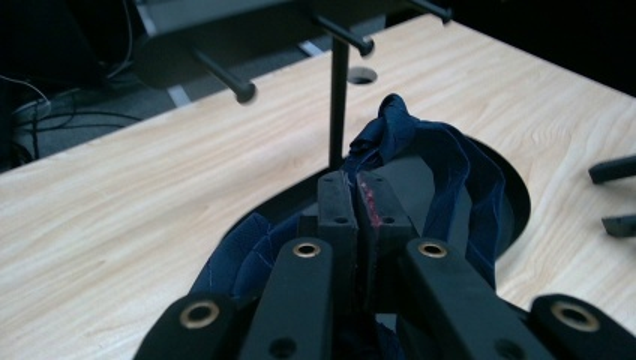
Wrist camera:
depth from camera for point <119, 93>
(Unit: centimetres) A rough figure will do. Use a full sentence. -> Relative to the camera, point <119, 93> sits at a depth of 155cm.
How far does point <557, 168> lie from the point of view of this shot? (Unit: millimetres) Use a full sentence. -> From where the picture was taken, point <557, 168> is about 347mm away.
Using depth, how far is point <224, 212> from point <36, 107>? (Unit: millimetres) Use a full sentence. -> Between point <224, 212> and point <36, 107>, the distance is 1700mm.
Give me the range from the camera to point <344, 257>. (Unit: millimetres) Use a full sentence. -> From the viewpoint of this photo, point <344, 257> is 80mm away.
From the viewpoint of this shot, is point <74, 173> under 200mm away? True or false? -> false
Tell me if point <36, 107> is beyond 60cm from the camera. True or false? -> true
